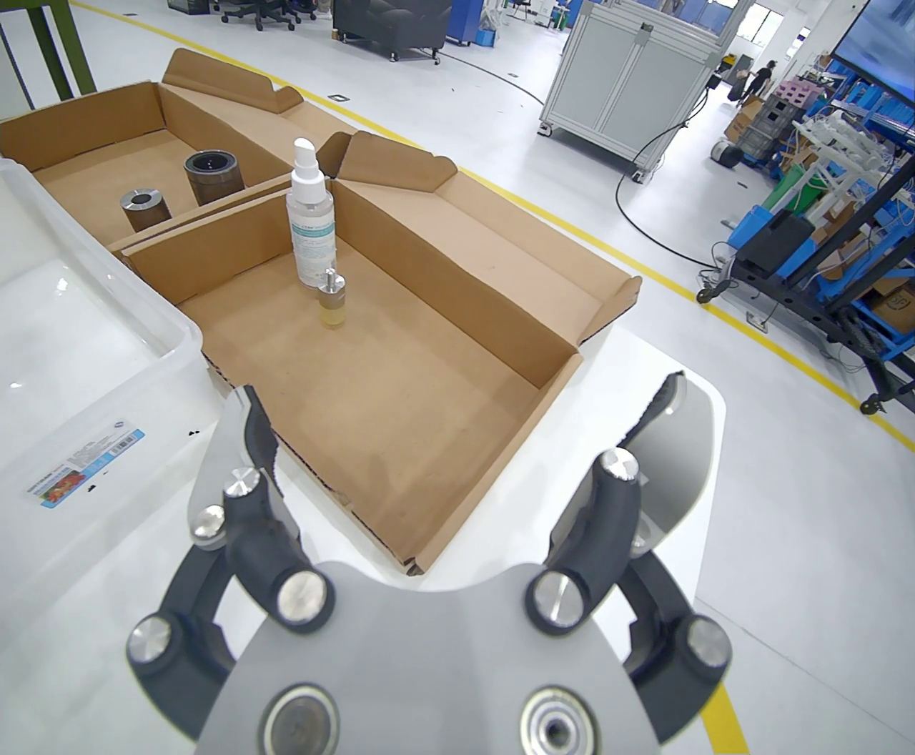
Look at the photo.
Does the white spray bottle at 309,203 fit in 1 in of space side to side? no
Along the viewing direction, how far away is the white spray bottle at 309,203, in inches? Depth: 11.4 in.
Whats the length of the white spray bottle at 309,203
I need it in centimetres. I make the white spray bottle at 309,203 about 13.6 cm.
